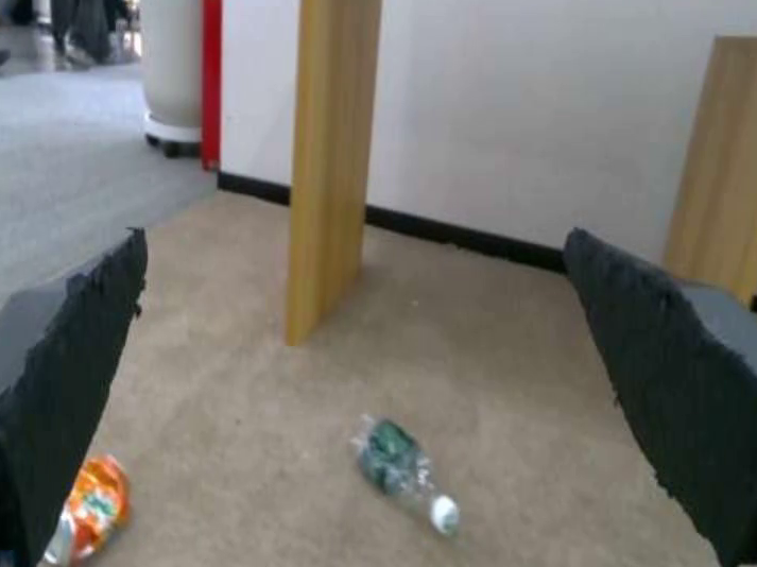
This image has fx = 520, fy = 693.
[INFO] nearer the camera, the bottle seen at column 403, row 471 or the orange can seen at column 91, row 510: The orange can
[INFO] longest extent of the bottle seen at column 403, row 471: 0.157 m
